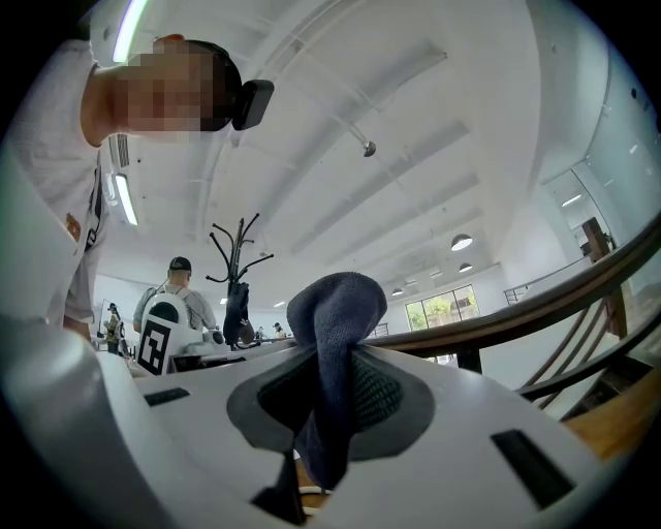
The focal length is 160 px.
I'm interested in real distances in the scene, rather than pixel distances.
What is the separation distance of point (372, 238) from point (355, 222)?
1014mm

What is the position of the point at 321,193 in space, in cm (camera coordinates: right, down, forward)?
(-29.9, -191.3, 384.1)

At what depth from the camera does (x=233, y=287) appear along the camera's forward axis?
2.638 ft

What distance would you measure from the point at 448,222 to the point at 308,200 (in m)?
5.053

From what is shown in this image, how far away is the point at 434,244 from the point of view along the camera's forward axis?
237.83 inches

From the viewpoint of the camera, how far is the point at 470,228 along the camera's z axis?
507.6cm

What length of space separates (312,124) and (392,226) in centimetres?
391.5

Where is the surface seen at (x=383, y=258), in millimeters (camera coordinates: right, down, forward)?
(2283, -384, 6893)

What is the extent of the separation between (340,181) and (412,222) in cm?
294.9

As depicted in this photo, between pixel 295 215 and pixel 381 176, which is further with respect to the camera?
pixel 295 215

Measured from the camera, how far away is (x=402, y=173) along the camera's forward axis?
10.747 ft

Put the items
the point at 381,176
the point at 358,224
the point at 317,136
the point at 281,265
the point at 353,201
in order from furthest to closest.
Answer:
the point at 281,265, the point at 358,224, the point at 353,201, the point at 381,176, the point at 317,136

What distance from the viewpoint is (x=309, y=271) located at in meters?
7.126

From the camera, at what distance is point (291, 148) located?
102.46 inches

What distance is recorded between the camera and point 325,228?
4.944 meters

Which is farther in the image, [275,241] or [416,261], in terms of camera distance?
[416,261]

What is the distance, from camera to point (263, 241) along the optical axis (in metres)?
5.076

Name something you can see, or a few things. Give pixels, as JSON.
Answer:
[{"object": "dark blue cloth", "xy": [333, 310]}]
